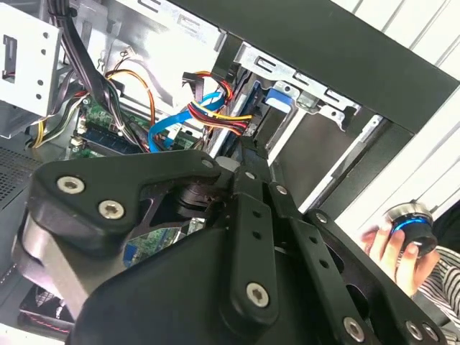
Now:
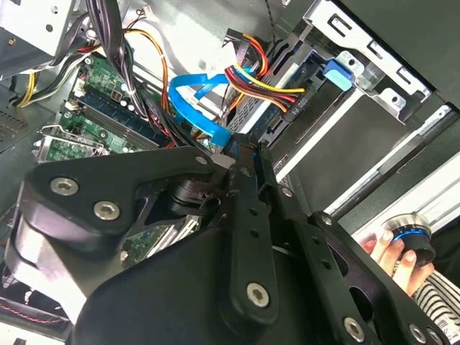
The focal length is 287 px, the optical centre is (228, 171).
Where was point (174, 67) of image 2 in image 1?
[161, 96]
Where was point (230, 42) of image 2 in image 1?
[187, 82]
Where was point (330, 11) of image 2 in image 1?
[255, 54]
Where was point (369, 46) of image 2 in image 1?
[295, 76]
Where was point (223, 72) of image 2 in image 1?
[186, 107]
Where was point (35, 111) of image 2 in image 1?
[48, 149]
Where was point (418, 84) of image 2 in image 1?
[346, 101]
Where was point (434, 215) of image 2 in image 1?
[434, 201]
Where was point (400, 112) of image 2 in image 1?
[342, 123]
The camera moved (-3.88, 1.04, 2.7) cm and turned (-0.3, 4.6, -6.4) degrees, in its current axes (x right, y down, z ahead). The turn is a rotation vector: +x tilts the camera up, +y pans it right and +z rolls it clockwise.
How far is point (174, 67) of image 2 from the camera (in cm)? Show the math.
In image 1: (161, 96)
Lens distortion: small
Without the rotation = (161, 96) rotated by (0.3, -4.6, 6.4) degrees = (145, 84)
Disparity in x = 145 - 174 = -29 px
Pixels from centre = 145 - 228 = -83 px
Depth = (focal length * move right - pixels from centre * move ahead) / disparity = (287 * (-3.88) - (-83) * 2.7) / (-29) = (-1113.56 - (-224.1)) / (-29) = -889.46 / (-29) = 30.7 cm
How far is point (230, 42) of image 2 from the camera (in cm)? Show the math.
In image 1: (187, 82)
Lens distortion: small
Without the rotation = (187, 82) rotated by (0.3, -4.6, 6.4) degrees = (174, 74)
Disparity in x = 174 - 230 = -56 px
Pixels from centre = 174 - 228 = -54 px
Depth = (focal length * move right - pixels from centre * move ahead) / disparity = (287 * (-3.88) - (-54) * 2.7) / (-56) = (-1113.56 - (-145.8)) / (-56) = -967.76 / (-56) = 17.3 cm
